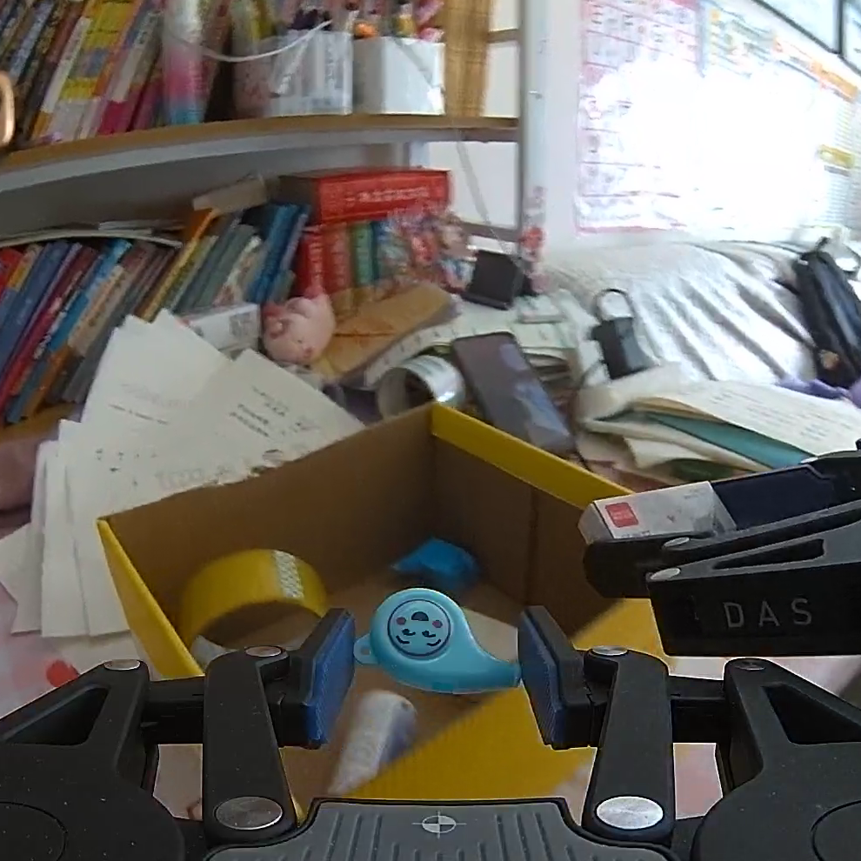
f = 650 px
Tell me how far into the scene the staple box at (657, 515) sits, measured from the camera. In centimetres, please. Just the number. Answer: 21.6
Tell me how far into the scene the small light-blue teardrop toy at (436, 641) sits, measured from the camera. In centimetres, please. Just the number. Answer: 14.7
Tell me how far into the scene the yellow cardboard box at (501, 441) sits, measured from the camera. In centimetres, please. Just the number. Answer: 40.1
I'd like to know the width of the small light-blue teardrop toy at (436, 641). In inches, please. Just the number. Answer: 0.8
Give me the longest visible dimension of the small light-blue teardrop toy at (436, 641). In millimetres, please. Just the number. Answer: 37
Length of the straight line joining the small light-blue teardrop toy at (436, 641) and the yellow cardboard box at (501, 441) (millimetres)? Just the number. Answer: 263
